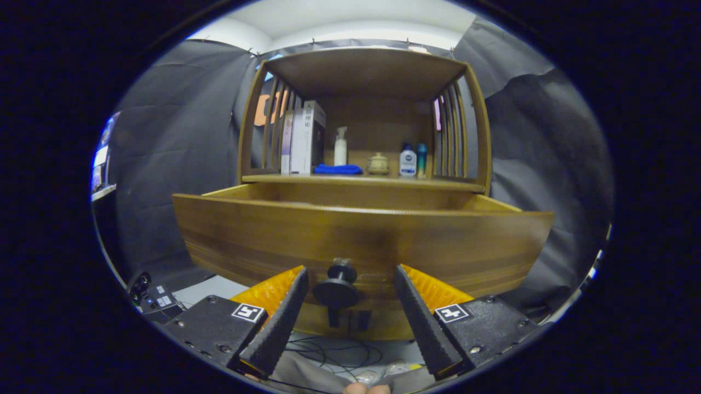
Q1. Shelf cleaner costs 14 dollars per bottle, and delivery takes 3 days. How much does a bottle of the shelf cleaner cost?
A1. 14 dollars

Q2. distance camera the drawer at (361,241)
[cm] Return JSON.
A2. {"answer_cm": 13.7}

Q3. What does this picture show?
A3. It shows a fisheye view of a gripper in front of a wooden cabinet with an open drawer and a few items on the shelf above.

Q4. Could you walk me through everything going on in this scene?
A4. A wooden cabinet stands in front of dark fabric-like sheeting, with its wide drawer pulled open toward the camera. On the shelf above are upright books or boxes, a white pump bottle, a blue item, a small lidded pot and two more bottles. Two black and orange gripper fingers with square markers reach in from the bottom, on either side of the drawer's dark round knob.

